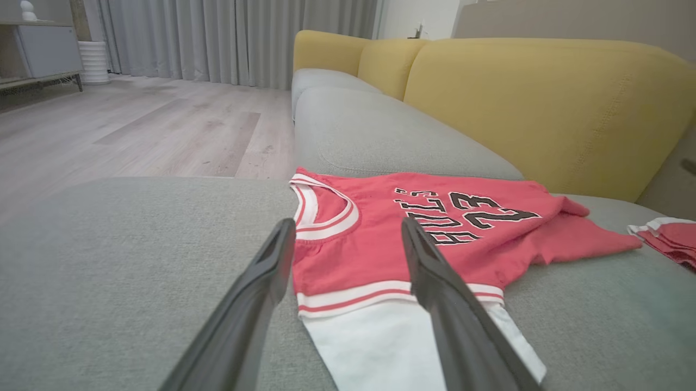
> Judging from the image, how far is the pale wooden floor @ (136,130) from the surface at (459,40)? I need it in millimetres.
1742 millimetres or so.
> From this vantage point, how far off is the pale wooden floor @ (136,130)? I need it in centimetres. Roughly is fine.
Looks like 146 centimetres.
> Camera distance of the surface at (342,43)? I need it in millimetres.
2423 millimetres.
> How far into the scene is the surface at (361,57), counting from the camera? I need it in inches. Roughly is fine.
About 96 inches from the camera.
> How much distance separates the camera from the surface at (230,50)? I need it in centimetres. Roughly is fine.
About 297 centimetres.
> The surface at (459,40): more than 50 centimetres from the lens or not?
yes
